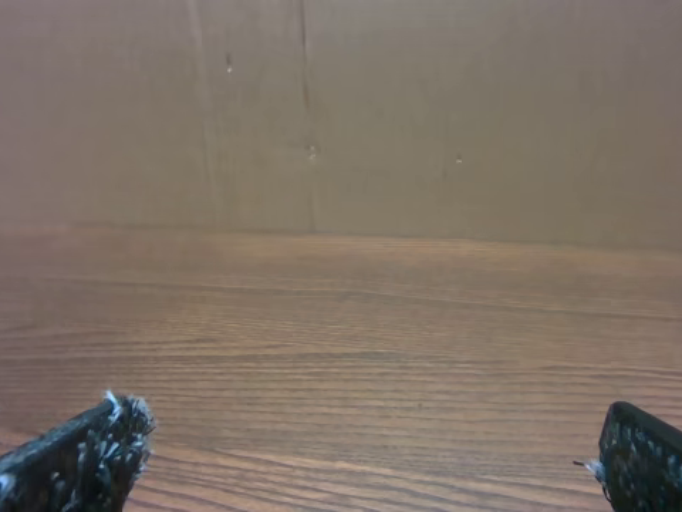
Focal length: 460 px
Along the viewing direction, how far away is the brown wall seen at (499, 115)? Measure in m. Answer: 0.544
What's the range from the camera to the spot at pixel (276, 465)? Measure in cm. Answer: 30.7
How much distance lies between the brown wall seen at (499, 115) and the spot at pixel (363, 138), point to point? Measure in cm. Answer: 17.1
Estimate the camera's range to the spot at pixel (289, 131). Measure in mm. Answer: 608
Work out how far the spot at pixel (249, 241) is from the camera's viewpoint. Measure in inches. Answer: 25.3
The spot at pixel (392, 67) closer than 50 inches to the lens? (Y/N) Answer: Y
